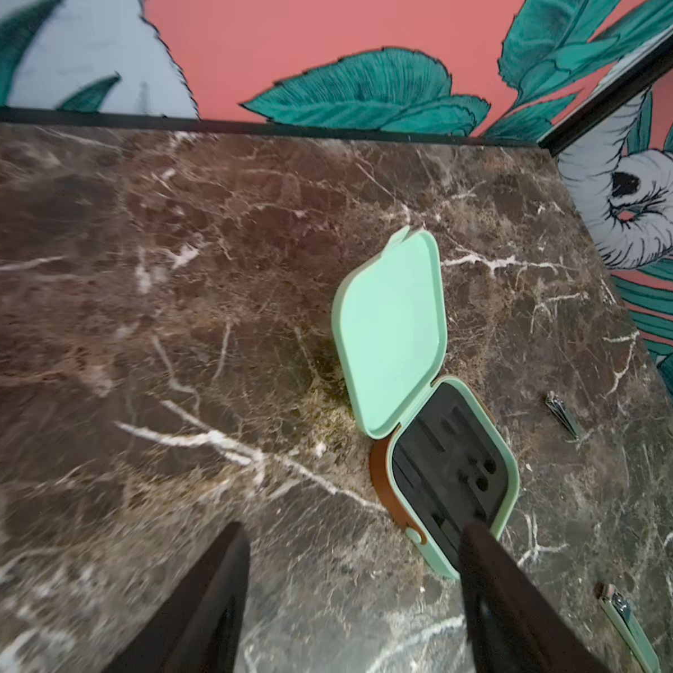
[request] At what distance from the camera does the dark insert appear?
a) 277mm
b) 483mm
[reply] a
[request] At what distance from the camera does the lid seen at 388,318 appear?
a) 907mm
b) 457mm
c) 230mm
[reply] c
[request] At what distance from the camera does the marble appear?
a) 185mm
b) 399mm
[reply] a
[request] Lateral offset, tool tip to the lid seen at 388,318?
a) 23mm right
b) 23mm left
[reply] a
[request] Which way, and how far, should the hand shift sideways to be centered on the marble?
a) 130mm left
b) 130mm right
[reply] a
[request] Which way is the dark insert from the fingertips, left or right, and how far?
a) 72mm right
b) 72mm left
[reply] a
